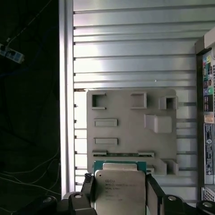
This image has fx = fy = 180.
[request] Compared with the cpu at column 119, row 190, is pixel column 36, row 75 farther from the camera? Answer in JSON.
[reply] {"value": true}
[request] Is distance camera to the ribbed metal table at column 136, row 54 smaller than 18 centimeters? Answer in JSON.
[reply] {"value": false}
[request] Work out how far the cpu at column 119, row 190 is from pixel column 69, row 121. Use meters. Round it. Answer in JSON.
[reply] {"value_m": 0.33}
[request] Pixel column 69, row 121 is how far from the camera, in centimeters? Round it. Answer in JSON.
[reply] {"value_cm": 45}
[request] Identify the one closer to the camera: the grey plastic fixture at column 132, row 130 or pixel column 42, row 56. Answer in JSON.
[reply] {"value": "grey plastic fixture at column 132, row 130"}
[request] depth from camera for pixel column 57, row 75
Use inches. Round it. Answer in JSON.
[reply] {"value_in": 49}
